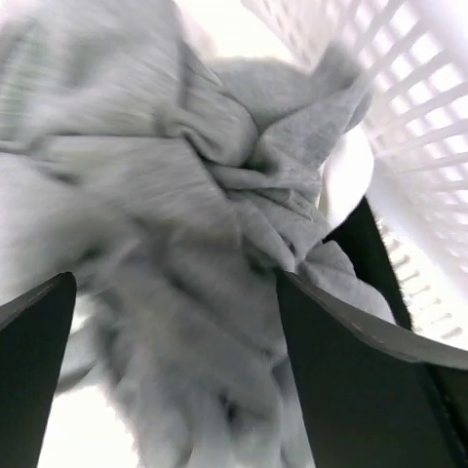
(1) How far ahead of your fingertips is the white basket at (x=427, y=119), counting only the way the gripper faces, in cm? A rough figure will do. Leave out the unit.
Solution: 4
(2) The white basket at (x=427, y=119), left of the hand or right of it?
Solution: right
